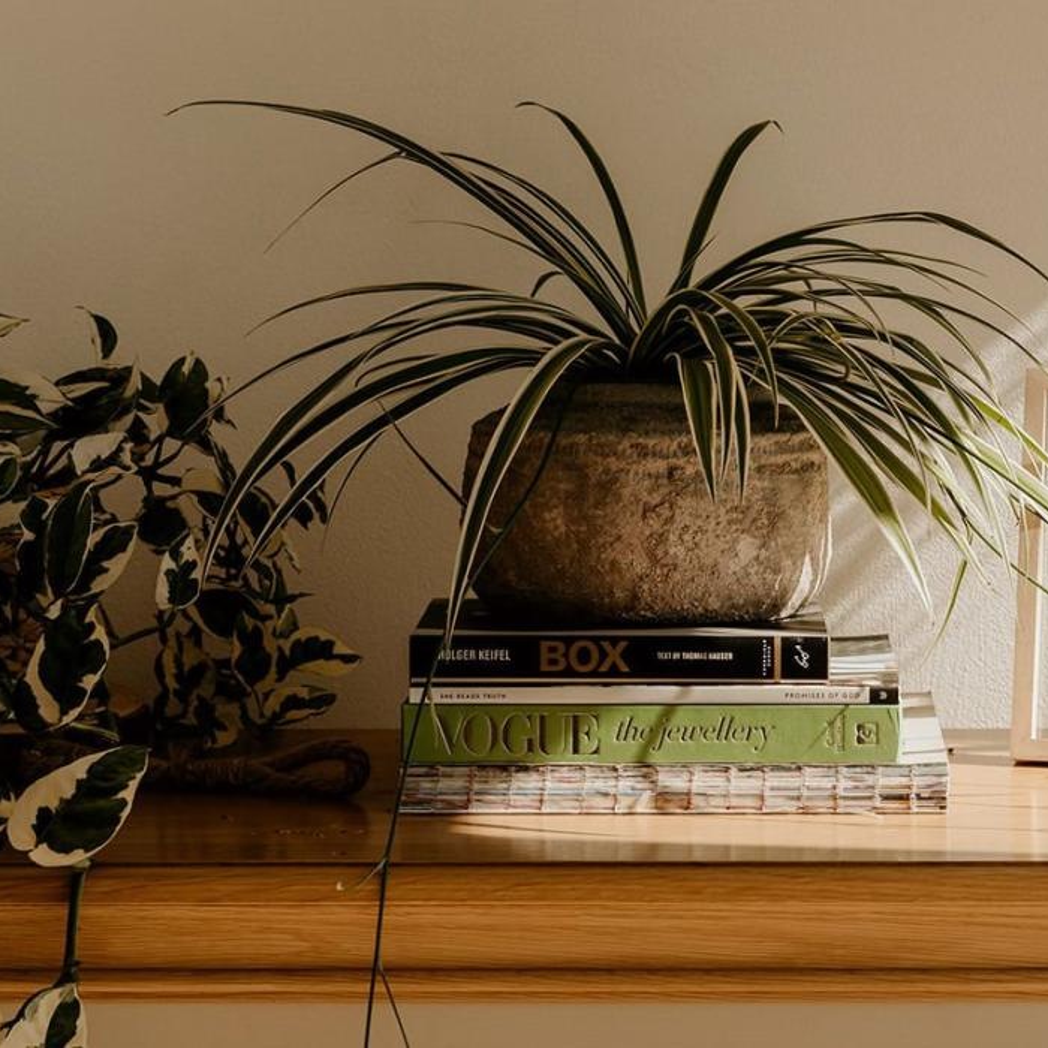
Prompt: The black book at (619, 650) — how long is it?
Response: approx. 24 cm

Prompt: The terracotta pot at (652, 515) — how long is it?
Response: approx. 19 cm

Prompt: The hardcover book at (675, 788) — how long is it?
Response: approx. 31 cm

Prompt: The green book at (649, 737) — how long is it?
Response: approx. 27 cm

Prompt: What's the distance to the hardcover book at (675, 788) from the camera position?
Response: approx. 142 cm

